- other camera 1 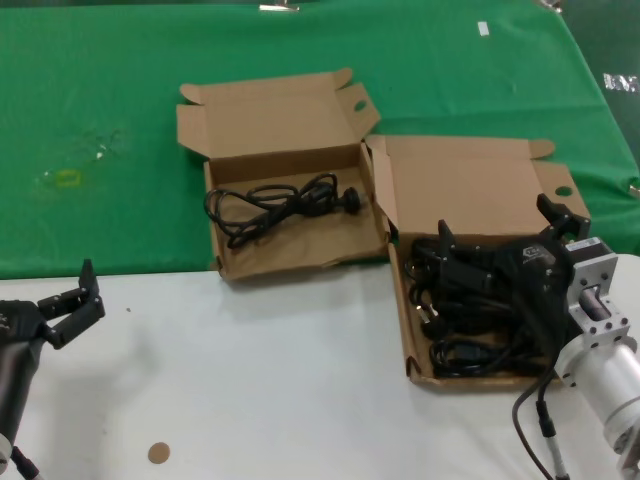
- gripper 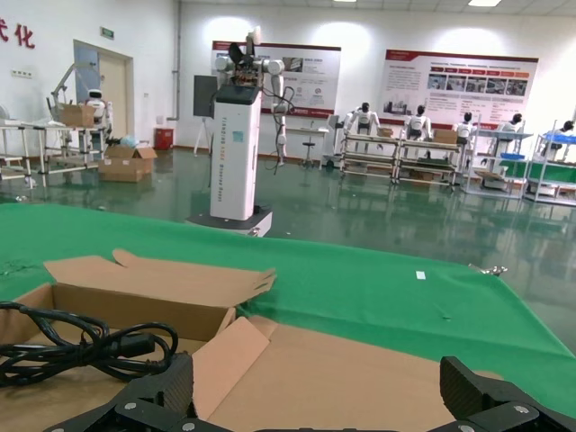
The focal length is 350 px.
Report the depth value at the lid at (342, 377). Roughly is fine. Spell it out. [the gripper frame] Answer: Thirty-nine centimetres.
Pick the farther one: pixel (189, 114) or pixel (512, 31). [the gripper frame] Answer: Pixel (189, 114).
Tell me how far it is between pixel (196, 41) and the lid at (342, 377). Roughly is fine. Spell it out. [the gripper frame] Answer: Seven hundred fifty-five centimetres.
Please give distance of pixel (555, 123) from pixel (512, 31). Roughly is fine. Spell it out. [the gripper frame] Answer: One hundred seventy-two centimetres.
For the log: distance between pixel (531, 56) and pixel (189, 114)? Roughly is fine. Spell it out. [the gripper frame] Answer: Six hundred twenty-seven centimetres.
